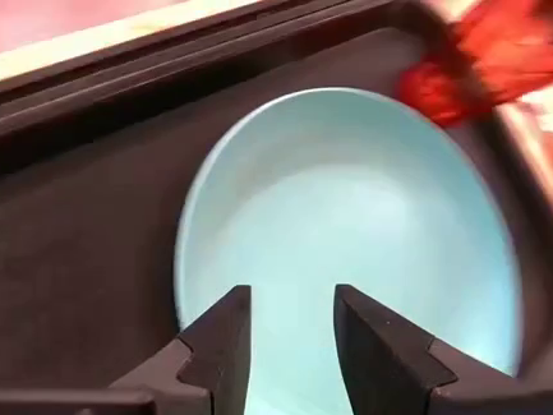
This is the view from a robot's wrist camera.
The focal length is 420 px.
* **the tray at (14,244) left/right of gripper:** Left
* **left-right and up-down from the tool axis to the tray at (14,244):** Left: 14.0 centimetres / down: 2.4 centimetres
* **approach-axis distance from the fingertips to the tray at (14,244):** 10.5 centimetres
